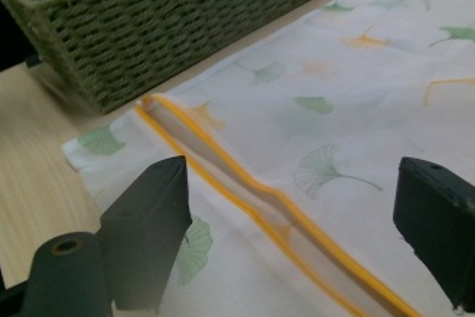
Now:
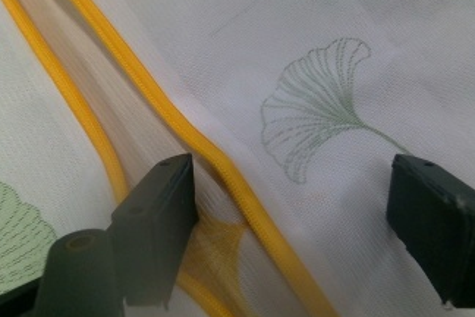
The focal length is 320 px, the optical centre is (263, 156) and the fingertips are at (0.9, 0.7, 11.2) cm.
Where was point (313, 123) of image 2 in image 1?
[318, 176]
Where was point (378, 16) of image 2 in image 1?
[338, 135]
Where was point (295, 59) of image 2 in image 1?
[305, 156]
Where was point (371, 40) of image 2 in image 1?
[338, 144]
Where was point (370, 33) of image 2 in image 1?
[336, 141]
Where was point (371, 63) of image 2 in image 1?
[340, 152]
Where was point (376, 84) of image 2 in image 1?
[343, 160]
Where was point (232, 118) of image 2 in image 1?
[279, 179]
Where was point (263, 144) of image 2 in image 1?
[295, 185]
